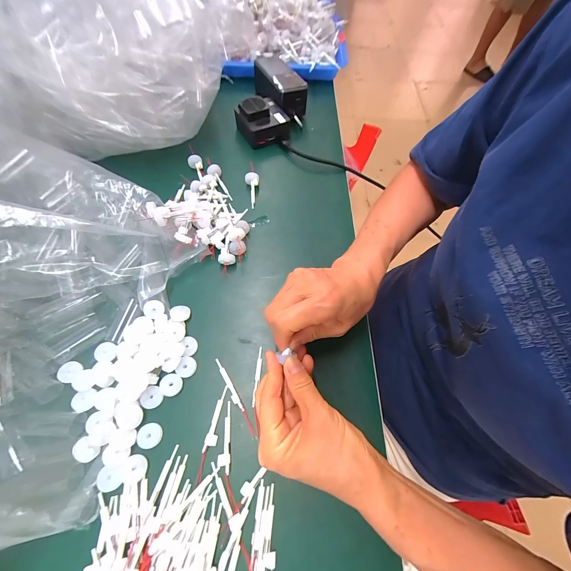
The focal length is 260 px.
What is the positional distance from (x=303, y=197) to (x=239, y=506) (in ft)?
1.226

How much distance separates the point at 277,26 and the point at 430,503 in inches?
30.40

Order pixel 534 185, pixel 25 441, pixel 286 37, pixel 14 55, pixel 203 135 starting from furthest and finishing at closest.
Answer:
pixel 286 37 → pixel 203 135 → pixel 14 55 → pixel 25 441 → pixel 534 185

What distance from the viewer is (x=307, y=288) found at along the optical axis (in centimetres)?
21.9

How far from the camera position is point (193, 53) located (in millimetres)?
340

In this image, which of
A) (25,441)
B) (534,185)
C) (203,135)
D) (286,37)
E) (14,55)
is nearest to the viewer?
(534,185)

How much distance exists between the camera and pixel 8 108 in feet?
1.000

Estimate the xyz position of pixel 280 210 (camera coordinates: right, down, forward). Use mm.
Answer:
(-7, -111, 380)

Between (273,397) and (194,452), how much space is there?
10.3cm

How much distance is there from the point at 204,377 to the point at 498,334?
10.04 inches

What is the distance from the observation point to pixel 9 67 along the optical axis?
1.001ft

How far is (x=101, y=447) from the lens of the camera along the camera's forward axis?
234 millimetres

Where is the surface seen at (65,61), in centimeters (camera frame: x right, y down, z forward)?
(-23.9, -24.3, 27.8)

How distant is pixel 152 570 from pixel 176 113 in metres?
0.510

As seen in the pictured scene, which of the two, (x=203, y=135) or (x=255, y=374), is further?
(x=203, y=135)

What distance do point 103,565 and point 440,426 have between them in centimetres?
34.7

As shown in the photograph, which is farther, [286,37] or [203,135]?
[286,37]

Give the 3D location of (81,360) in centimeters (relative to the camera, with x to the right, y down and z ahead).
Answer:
(-21.4, 7.9, 27.0)

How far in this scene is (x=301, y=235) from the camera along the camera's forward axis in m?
0.365

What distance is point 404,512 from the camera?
0.602ft

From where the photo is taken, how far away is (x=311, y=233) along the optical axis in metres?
0.368

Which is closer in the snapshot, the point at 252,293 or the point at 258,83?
the point at 252,293

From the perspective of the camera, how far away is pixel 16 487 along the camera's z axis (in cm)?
21.2
